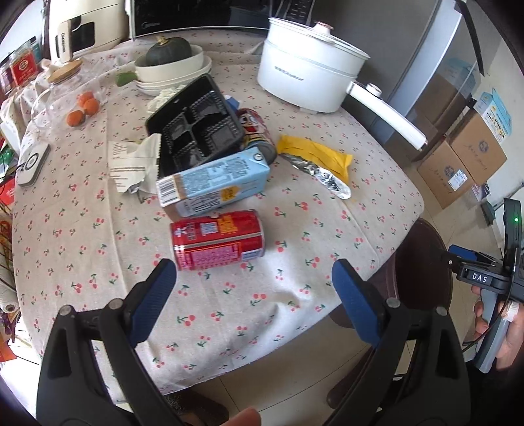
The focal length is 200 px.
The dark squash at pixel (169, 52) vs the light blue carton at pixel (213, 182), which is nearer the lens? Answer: light blue carton
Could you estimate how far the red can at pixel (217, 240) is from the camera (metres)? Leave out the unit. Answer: 0.171
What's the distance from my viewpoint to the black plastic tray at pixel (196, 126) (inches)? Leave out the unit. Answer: 9.0
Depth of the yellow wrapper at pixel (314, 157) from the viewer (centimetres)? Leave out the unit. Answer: 27.9
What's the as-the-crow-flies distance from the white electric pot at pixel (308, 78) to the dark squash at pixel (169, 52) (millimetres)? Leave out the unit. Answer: 274
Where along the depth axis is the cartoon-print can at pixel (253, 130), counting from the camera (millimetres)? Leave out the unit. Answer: 237
